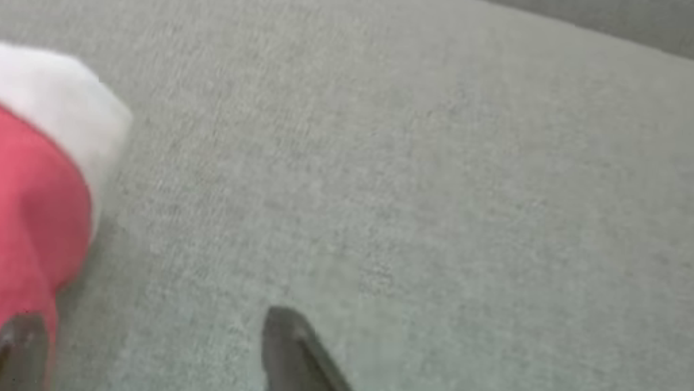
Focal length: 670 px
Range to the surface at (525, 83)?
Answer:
Its depth is about 27.3 centimeters.
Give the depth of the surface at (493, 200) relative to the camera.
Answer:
Depth: 22.1 centimeters.
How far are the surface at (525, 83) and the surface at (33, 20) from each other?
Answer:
About 17.6 centimeters, straight-line.
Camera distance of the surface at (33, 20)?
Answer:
Maybe 21.7 centimeters.
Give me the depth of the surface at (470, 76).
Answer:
Approximately 26.6 centimeters.
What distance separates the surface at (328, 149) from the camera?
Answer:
21.5 centimeters from the camera.
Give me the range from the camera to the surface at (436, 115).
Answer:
Close to 24.2 centimeters.
